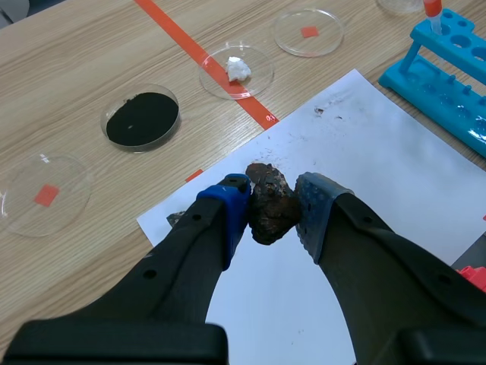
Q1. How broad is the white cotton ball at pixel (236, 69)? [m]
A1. 0.03 m.

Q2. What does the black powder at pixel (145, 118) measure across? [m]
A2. 0.08 m.

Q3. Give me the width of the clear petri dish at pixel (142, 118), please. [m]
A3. 0.09 m.

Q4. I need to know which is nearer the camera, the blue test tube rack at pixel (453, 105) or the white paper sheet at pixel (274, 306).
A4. The white paper sheet.

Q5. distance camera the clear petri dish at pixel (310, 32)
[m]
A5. 0.39 m.

